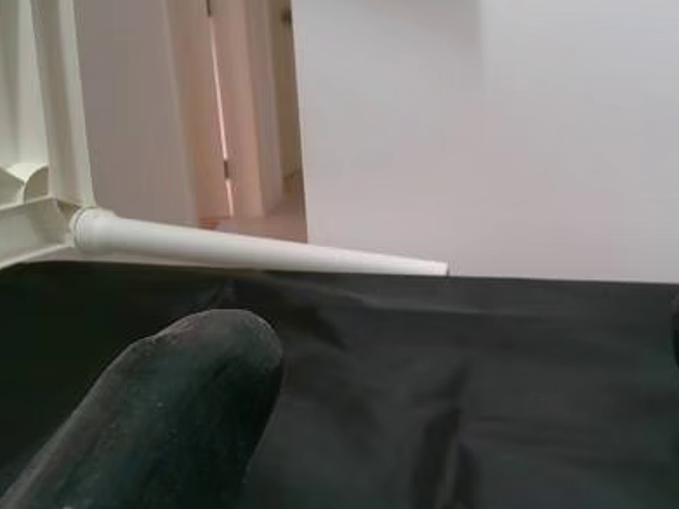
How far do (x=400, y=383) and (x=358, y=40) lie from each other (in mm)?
366

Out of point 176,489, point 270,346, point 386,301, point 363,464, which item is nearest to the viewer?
point 176,489

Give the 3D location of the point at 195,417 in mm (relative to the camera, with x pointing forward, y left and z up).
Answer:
(76, 15, -17)

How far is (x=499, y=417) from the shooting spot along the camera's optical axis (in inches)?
15.95

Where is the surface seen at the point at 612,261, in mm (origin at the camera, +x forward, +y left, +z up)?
(672, -269, -6)

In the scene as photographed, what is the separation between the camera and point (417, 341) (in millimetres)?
483

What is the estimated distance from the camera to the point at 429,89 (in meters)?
0.667

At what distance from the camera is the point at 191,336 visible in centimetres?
8.6

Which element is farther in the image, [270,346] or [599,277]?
[599,277]

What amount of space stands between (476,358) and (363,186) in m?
0.290

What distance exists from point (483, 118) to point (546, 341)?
0.861ft

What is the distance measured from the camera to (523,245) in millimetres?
688

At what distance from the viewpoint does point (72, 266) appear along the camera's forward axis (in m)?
0.636

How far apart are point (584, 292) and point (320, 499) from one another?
309 millimetres

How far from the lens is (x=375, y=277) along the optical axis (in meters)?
0.601

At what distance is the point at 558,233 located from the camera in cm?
67.7

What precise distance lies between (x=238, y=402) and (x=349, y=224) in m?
0.639

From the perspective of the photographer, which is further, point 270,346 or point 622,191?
point 622,191

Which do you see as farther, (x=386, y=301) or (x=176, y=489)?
(x=386, y=301)

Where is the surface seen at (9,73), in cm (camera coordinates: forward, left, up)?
(66.1, 29.1, 16.1)

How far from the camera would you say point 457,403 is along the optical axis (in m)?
0.417

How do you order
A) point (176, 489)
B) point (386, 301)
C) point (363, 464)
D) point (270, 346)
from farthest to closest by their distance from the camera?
point (386, 301) > point (363, 464) > point (270, 346) > point (176, 489)

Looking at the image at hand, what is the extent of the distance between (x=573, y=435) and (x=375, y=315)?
17.7 cm
